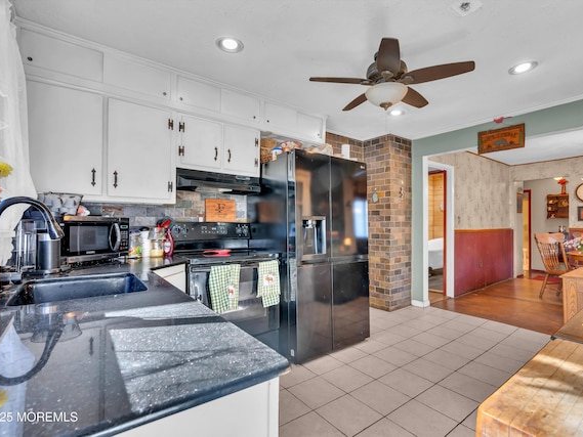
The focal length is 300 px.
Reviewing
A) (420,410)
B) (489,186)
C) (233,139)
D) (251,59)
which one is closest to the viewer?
(420,410)

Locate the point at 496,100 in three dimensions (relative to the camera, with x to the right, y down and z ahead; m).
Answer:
(2.08, -1.19, 2.96)

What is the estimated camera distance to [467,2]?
66.5 inches

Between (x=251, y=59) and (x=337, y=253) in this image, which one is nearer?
(x=251, y=59)

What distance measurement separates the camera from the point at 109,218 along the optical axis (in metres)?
2.20

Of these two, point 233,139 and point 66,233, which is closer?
point 66,233

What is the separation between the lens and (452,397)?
6.77 ft

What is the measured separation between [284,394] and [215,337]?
1705 millimetres

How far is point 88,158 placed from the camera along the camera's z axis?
216 centimetres

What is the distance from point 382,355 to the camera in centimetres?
275

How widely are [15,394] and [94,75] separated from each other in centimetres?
233

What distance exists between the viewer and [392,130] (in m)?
3.96

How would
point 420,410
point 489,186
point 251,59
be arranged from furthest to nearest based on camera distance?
point 489,186
point 251,59
point 420,410

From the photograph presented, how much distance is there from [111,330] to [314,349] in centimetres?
220

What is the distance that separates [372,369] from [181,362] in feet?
7.50

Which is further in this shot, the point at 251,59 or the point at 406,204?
the point at 406,204

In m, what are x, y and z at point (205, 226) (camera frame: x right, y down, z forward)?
(-0.82, 0.08, 2.91)

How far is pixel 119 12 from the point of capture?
187 cm

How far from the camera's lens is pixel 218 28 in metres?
2.00

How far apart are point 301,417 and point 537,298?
15.2 ft

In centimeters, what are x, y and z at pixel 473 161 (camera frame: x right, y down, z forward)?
(332, -104, 535)

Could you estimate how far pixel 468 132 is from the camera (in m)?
3.68

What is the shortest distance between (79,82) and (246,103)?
129 cm
